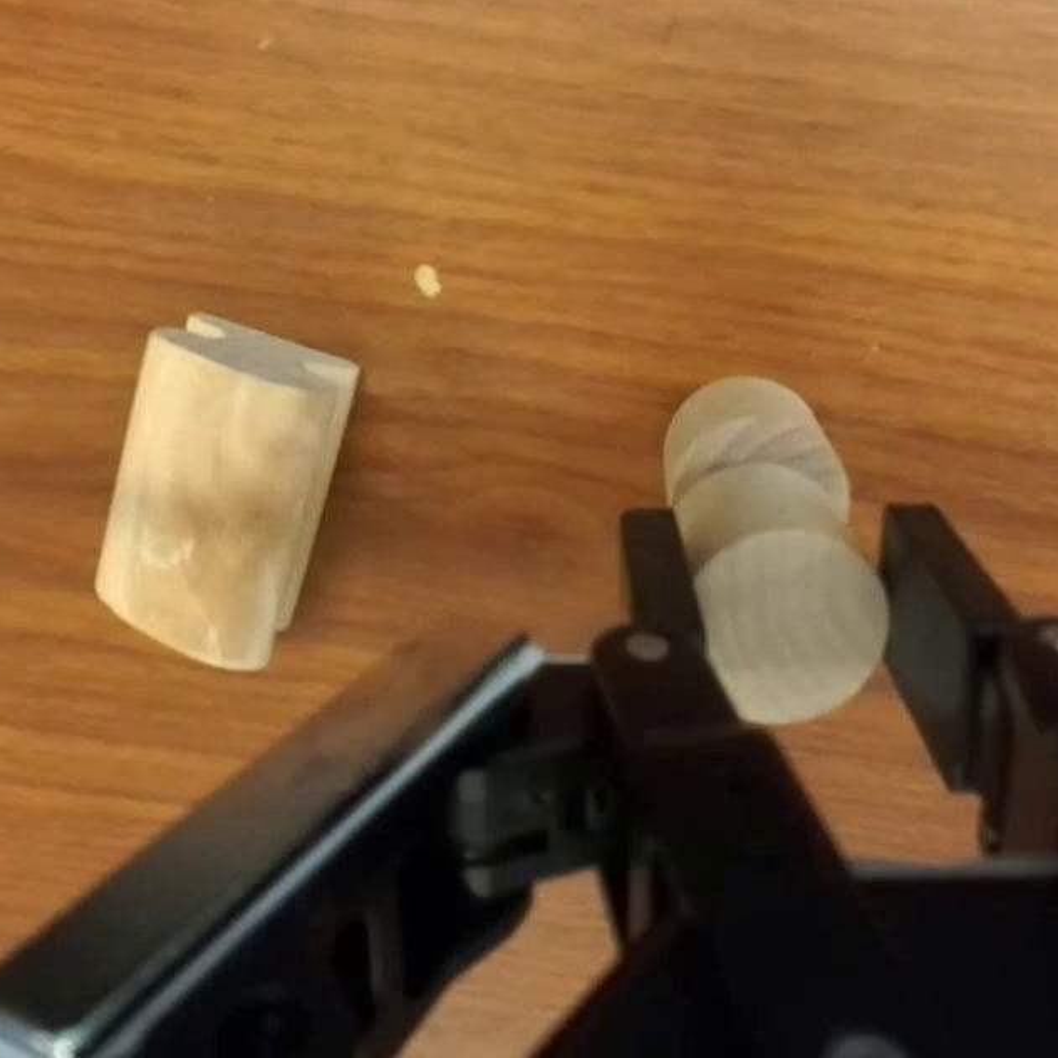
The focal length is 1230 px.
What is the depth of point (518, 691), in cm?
12.2
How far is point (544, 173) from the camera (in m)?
0.216
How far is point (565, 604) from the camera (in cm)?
23.8
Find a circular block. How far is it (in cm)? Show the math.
Location: (793, 612)
Endpoints: (779, 531), (813, 717)
Size in pixels = sqrt((813 - 779)^2 + (717 - 531)^2) = 189 px
True size ≈ 2.5 cm
Distance from the camera = focal length * true size / size in pixels = 1230 * 2.5 / 189 = 16.3 cm
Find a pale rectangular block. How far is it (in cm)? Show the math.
Location: (225, 490)
Endpoints: (175, 651), (260, 330)
Size in pixels = sqrt((260 - 175)^2 + (651 - 330)^2) = 332 px
True size ≈ 5.7 cm
Distance from the camera = focal length * true size / size in pixels = 1230 * 5.7 / 332 = 21.1 cm
